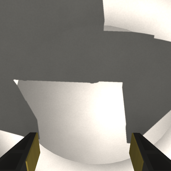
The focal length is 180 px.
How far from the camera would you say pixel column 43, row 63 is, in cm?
10.3 centimeters
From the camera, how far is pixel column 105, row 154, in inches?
5.2 inches
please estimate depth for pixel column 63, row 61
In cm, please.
10.2 centimeters
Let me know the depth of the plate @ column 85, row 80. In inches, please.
4.2 inches
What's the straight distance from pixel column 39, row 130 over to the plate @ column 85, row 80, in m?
0.051 meters
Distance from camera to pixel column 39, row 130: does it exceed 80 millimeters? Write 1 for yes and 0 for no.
1
